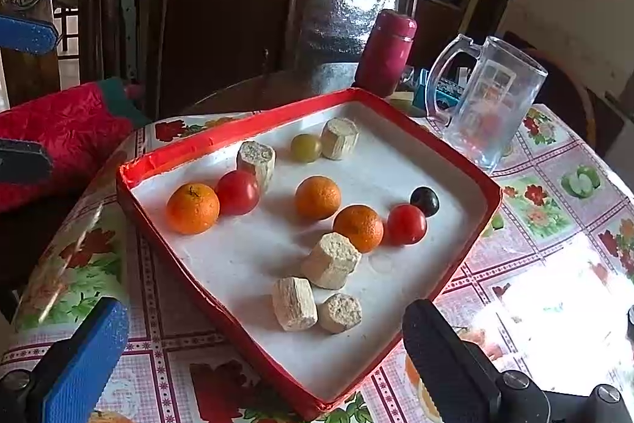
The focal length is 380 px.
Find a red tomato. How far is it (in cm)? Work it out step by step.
Position in the image: (238, 189)
Edges: (232, 170), (243, 213)
Size in pixels = √((243 − 232)² + (213 − 170)²) = 44 px
Physical size ≈ 3.1 cm
Distance from the camera = focal length × physical size / size in pixels = 380 × 3.1 / 44 = 26.8 cm
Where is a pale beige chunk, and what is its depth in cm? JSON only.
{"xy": [295, 310], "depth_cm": 20.1}
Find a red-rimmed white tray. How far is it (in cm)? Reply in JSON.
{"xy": [231, 263], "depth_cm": 24.3}
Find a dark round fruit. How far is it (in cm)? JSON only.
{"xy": [421, 197], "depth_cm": 30.3}
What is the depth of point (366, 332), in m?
0.222
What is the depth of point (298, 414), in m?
0.179
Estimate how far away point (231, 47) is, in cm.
119.9
